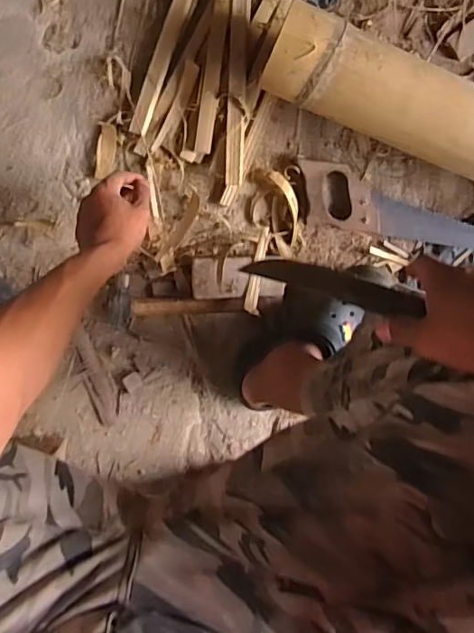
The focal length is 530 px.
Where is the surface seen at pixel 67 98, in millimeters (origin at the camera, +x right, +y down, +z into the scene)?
(-241, -312, 703)

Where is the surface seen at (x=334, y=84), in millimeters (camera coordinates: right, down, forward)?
(120, -289, 606)

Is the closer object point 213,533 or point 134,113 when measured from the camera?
point 213,533

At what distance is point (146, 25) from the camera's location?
0.694 m

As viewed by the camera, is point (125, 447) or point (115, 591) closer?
point (115, 591)

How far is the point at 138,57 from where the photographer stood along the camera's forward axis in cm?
69.9

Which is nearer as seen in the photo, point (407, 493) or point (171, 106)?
point (407, 493)

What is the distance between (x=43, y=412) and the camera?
2.600ft

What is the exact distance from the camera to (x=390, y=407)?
1.497 ft

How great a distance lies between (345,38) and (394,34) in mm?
190

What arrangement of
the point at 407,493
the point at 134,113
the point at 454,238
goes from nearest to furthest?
the point at 407,493
the point at 134,113
the point at 454,238

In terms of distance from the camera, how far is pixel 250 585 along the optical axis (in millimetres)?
450

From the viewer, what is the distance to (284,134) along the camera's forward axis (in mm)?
736

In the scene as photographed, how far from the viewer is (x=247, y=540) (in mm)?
448

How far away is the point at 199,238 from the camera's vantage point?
76.7 centimetres

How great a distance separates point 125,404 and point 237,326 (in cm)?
19.9

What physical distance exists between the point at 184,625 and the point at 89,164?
547 mm

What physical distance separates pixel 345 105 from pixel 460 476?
441 mm

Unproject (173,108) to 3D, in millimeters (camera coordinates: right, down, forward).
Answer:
(-89, -296, 699)

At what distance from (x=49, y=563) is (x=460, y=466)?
320 mm

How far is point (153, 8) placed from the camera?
68.9cm

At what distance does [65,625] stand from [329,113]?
57.5cm

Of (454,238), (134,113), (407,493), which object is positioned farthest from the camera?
(454,238)
